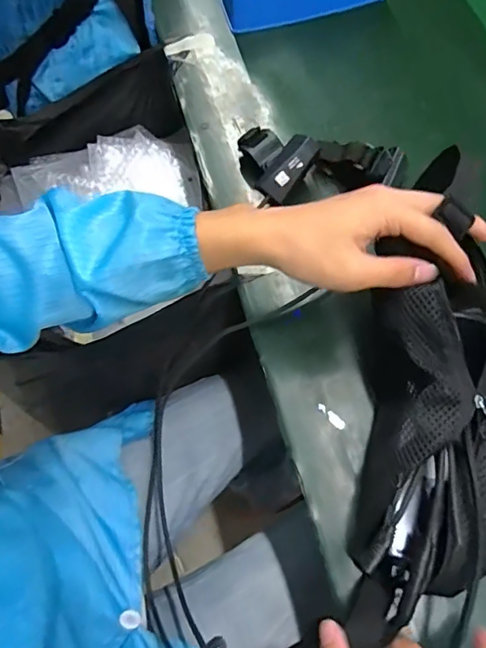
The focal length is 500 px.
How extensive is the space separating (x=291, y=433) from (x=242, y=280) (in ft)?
0.496

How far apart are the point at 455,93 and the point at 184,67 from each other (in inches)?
12.78

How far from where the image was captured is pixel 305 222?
0.341 metres

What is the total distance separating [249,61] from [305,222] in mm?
365

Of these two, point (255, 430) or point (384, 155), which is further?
point (255, 430)

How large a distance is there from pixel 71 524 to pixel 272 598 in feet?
0.742

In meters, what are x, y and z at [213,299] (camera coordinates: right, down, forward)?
(-0.029, -0.025, 0.506)

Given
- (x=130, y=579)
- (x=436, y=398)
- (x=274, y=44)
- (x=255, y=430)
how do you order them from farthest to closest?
1. (x=255, y=430)
2. (x=274, y=44)
3. (x=130, y=579)
4. (x=436, y=398)

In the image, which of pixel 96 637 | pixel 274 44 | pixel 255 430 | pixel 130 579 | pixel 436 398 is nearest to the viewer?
pixel 436 398

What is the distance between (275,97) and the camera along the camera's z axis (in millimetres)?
565

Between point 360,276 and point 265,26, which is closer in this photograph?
point 360,276

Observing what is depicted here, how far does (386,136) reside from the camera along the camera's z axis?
55.2 cm

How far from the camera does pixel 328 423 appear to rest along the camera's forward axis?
42.7 centimetres

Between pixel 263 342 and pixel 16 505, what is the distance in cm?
28.5

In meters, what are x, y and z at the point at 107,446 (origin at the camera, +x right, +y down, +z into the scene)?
(-0.148, 0.132, 0.561)

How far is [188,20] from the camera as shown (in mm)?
603

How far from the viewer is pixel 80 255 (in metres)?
0.339

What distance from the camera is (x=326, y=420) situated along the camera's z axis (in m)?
0.428

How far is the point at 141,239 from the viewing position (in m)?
0.338

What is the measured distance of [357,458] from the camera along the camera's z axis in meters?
0.419

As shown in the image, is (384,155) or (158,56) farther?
(158,56)

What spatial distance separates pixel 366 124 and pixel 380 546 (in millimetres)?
440

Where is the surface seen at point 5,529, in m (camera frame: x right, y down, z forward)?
(-0.207, 0.178, 0.459)
